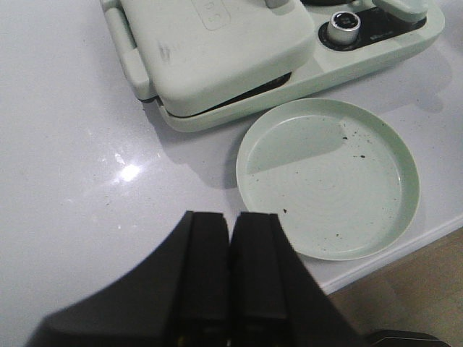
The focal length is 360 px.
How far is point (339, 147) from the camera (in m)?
0.407
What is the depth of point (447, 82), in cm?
45.5
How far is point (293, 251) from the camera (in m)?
0.096
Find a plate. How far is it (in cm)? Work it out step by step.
Position in the image: (322, 164)
Edge pixels: (261, 118), (399, 236)
Span in pixels = √((399 − 261)² + (236 − 118)²) = 182 px
Actual span ≈ 18.5 cm
Distance from the camera = focal length × actual span / span in pixels = 360 × 18.5 / 182 = 36.6 cm
